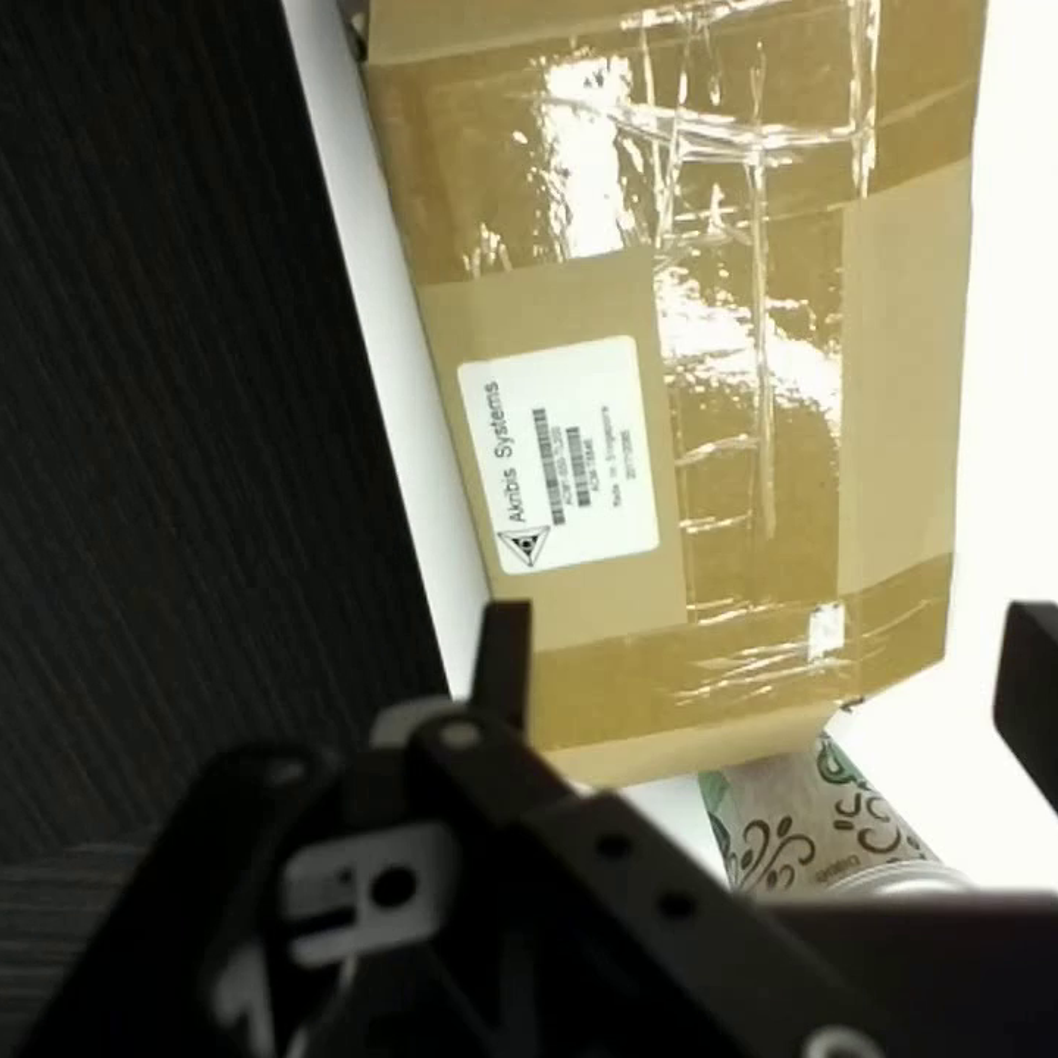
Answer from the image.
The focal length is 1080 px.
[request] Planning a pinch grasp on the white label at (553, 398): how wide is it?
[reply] It measures about 5.2 cm.
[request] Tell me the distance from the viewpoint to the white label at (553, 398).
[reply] The camera is 31.7 cm from the white label at (553, 398).
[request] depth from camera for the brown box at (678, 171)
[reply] It's roughly 27.8 cm from the lens.
